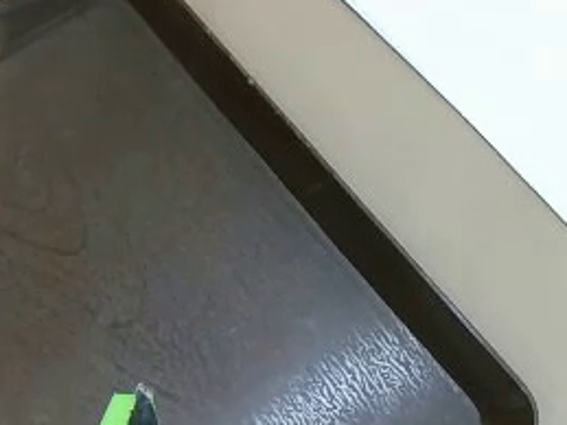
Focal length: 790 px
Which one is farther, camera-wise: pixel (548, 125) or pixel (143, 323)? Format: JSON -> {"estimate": "pixel (548, 125)"}
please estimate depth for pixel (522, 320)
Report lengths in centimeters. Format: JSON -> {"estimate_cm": 43.4}
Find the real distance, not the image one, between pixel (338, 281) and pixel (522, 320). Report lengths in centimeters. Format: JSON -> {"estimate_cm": 10.9}
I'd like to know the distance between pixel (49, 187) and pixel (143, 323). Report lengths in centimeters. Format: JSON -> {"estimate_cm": 9.4}
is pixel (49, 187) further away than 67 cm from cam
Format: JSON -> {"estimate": false}
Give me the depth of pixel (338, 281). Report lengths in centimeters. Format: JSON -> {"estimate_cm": 42.8}
